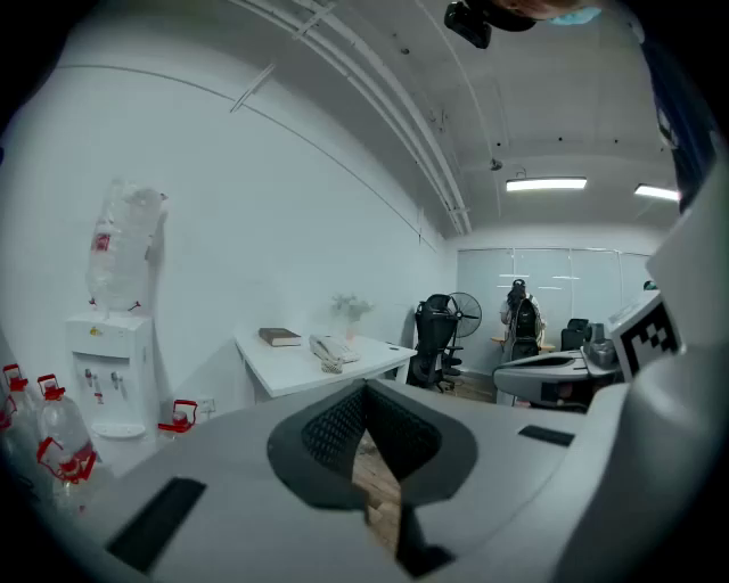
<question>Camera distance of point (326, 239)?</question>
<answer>1.19m</answer>
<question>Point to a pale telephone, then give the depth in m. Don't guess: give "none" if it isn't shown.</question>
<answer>(332, 351), 0.65m</answer>
